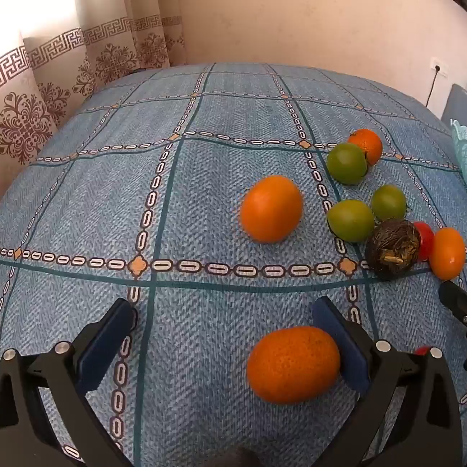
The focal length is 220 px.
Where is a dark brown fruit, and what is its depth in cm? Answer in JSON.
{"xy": [393, 245], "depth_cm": 9.8}
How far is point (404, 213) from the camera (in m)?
0.122
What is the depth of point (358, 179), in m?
0.147
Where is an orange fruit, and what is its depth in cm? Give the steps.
Location: (271, 209)
Edges: (250, 189), (293, 229)
Size in the image = sqrt((293 - 250)**2 + (229 - 189)**2) = 59 px
True size ~ 3.3 cm
Depth = focal length * true size / size in the image = 220 * 3.3 / 59 = 12.3 cm
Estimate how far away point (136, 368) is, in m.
0.091
